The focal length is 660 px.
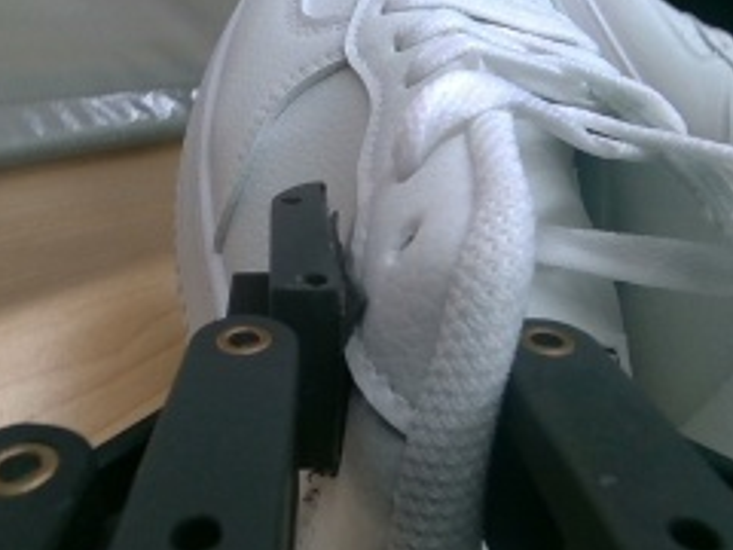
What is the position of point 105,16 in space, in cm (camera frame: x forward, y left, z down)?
(29.5, 12.2, -12.1)

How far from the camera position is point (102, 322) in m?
0.216

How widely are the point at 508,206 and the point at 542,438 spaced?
0.095 ft

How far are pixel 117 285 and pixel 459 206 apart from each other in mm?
173

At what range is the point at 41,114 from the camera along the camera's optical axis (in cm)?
24.3

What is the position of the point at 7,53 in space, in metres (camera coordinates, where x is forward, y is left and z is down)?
(0.251, 0.145, -0.089)

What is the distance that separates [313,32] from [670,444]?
11.1 centimetres

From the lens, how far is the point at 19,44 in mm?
257

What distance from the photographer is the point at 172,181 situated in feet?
0.877

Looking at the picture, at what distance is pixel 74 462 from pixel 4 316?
6.49 inches

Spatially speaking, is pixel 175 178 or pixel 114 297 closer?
pixel 114 297

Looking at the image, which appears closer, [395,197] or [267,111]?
[395,197]

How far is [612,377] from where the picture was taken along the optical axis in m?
0.074

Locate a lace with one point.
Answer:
[493, 93]

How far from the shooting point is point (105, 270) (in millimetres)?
227

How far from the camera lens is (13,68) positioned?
0.248 metres

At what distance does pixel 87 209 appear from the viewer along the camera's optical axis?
23.7 centimetres

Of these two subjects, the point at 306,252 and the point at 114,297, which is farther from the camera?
the point at 114,297
